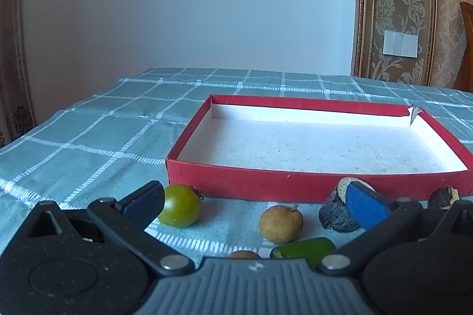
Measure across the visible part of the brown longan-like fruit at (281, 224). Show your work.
True size ≈ 3.1 cm
Endpoints: (258, 224), (303, 224)
Size in pixels = 303 - 258 = 45 px
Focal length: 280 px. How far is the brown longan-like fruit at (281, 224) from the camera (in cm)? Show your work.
Depth = focal length × true size / size in pixels = 280 × 3.1 / 45 = 19.3 cm
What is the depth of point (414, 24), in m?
0.897
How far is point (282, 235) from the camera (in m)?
0.175
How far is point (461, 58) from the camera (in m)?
1.054
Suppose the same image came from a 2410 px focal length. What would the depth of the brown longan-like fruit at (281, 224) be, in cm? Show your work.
Depth = focal length × true size / size in pixels = 2410 × 3.1 / 45 = 166.0 cm
